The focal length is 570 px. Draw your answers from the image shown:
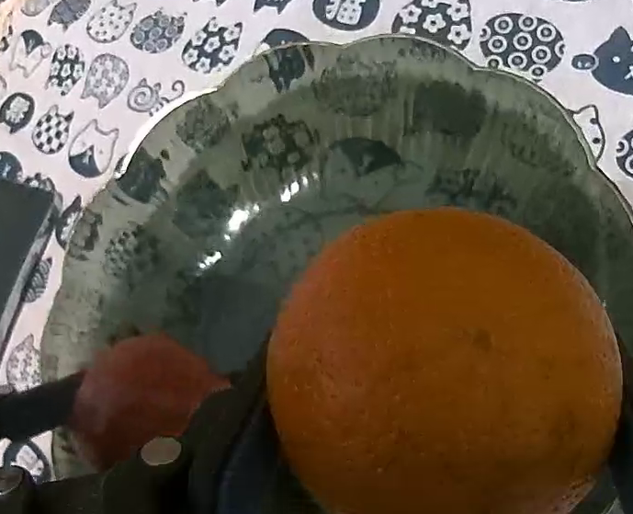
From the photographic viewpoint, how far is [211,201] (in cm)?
29.3

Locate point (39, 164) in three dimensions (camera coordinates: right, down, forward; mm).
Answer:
(-193, -57, 354)

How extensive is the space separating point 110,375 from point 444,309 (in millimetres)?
156

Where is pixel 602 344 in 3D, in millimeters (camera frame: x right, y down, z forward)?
(46, 15, 84)

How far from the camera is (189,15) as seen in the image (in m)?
0.34

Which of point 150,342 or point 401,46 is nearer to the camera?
point 150,342

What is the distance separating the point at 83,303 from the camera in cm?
26.9

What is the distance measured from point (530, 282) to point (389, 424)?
0.03 metres

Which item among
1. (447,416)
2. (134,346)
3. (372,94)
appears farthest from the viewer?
(372,94)

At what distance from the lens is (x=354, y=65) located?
272 mm

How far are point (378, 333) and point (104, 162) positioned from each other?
0.964 feet

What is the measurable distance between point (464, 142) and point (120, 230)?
7.21 inches

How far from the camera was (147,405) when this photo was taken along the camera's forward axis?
0.19 m

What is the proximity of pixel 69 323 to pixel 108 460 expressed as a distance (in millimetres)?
88

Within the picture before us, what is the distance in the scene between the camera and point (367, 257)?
9.4 centimetres

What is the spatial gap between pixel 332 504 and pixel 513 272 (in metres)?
0.05

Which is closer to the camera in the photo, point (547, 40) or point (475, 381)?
point (475, 381)

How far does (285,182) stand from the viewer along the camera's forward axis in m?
0.28

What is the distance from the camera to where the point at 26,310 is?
1.032 ft

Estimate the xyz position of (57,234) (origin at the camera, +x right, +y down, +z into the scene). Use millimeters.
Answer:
(-163, -10, 328)

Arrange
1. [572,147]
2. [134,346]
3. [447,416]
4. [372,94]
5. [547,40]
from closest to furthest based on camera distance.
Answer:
[447,416], [572,147], [134,346], [547,40], [372,94]

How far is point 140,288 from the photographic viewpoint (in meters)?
0.29
